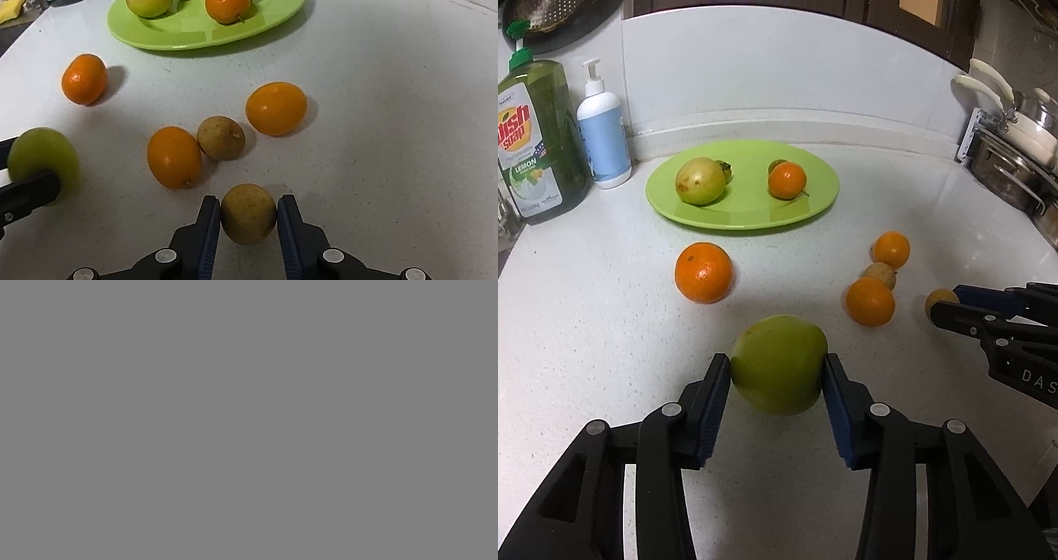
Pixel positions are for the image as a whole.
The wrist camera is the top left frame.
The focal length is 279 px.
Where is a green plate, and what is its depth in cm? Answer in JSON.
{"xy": [281, 8], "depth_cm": 24.4}
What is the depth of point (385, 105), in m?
0.188
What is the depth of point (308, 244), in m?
0.082
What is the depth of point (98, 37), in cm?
27.2
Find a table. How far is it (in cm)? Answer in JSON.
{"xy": [403, 111], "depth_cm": 18.3}
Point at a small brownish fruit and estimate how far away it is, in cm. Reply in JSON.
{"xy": [248, 214], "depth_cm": 11.4}
